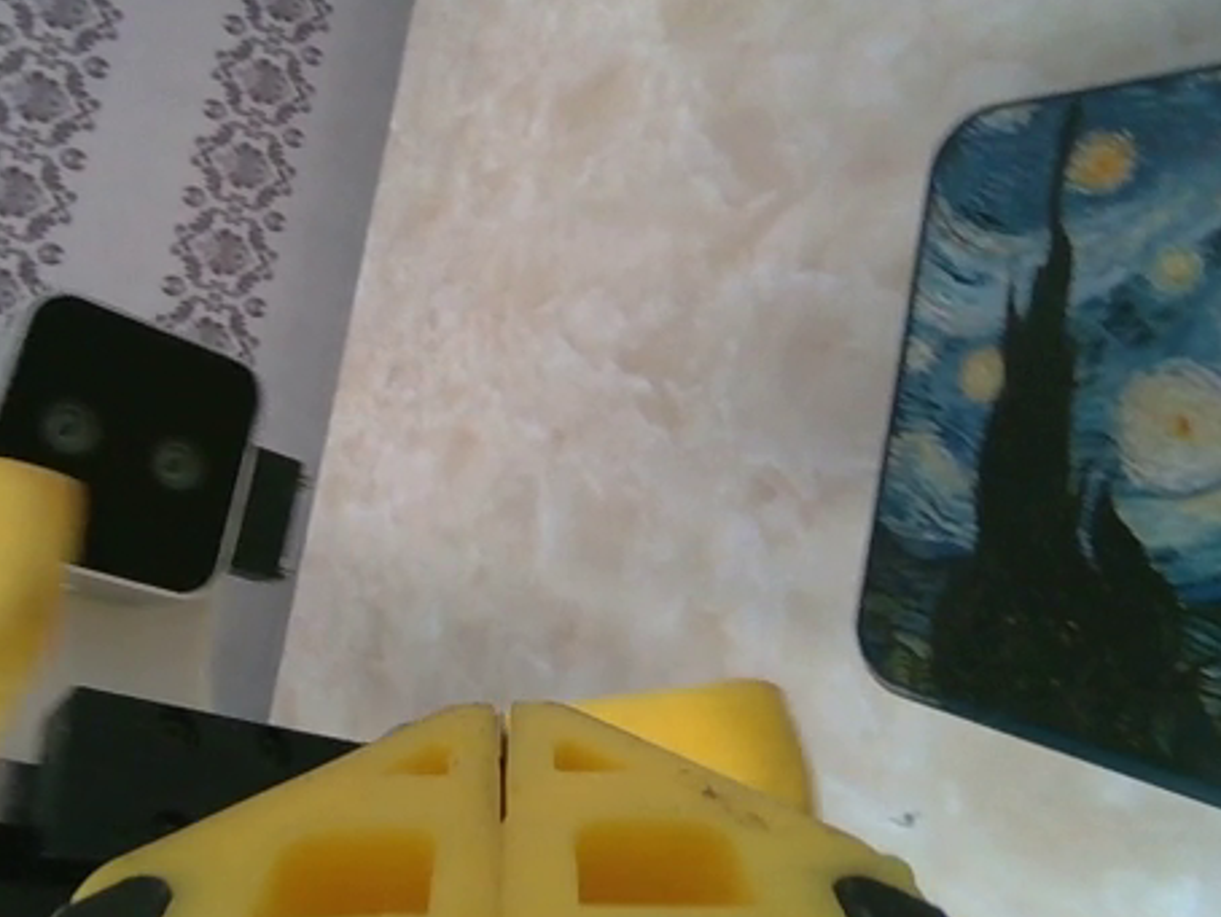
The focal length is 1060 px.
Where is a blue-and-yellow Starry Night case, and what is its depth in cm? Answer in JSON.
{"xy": [1112, 576], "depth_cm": 18.8}
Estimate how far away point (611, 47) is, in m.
0.496
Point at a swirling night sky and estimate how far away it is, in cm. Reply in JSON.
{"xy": [1214, 181], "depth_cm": 18.8}
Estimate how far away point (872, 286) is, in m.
0.340
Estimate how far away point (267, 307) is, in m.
0.711
